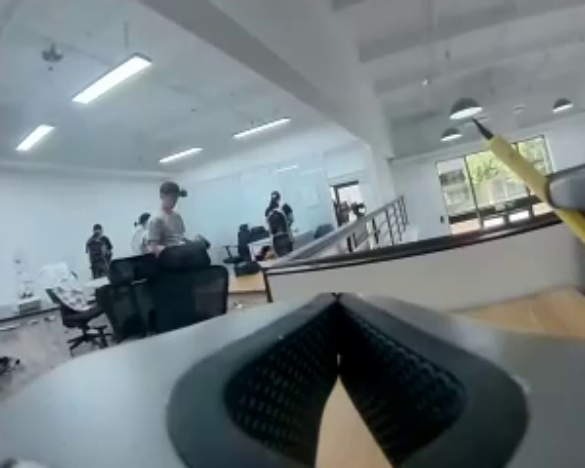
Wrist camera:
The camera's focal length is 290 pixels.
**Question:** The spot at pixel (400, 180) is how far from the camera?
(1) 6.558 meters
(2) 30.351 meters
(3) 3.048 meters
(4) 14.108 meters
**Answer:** 1

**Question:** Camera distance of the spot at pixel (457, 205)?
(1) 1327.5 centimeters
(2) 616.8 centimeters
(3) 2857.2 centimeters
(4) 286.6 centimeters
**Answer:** 2

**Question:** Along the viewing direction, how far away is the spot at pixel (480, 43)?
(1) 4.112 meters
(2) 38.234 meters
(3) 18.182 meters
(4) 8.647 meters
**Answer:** 1

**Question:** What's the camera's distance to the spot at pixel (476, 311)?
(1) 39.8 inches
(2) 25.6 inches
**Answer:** 1

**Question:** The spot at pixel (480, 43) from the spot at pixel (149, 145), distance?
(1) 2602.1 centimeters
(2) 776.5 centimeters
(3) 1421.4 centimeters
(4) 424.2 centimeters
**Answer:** 2

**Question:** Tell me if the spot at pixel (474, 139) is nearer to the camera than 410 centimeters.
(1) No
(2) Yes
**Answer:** 1

